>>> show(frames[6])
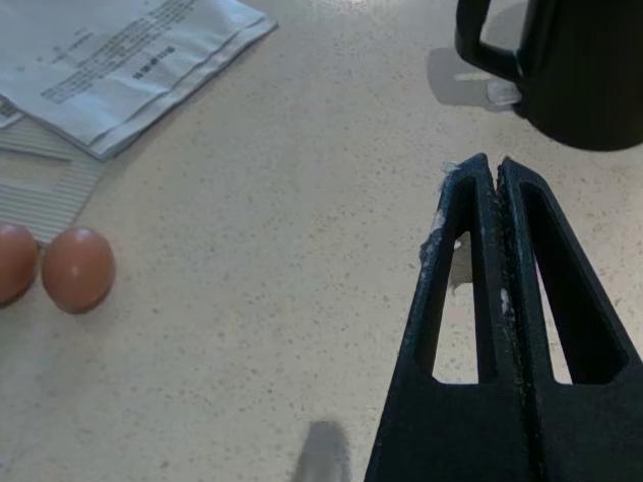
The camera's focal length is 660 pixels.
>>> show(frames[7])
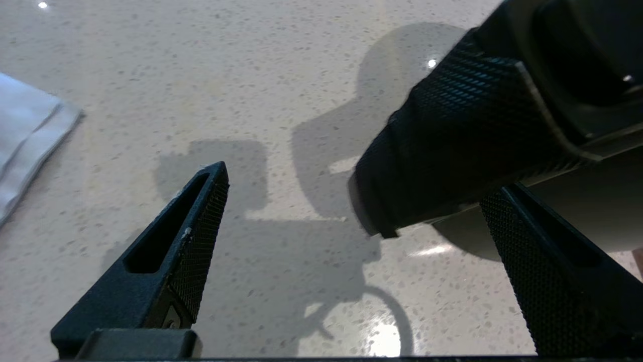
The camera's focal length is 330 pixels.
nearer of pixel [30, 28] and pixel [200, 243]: Pixel [200, 243]
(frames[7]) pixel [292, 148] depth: 24.7 centimeters
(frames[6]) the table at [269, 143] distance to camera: 56.9 centimeters
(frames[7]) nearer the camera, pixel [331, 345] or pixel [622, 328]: Pixel [622, 328]
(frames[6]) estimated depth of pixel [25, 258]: 51.4 centimeters
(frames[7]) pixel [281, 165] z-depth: 24.3 centimeters
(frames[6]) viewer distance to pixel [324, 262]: 49.8 centimeters
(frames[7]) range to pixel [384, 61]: 26.9 centimeters
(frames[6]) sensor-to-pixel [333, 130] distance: 56.8 centimeters
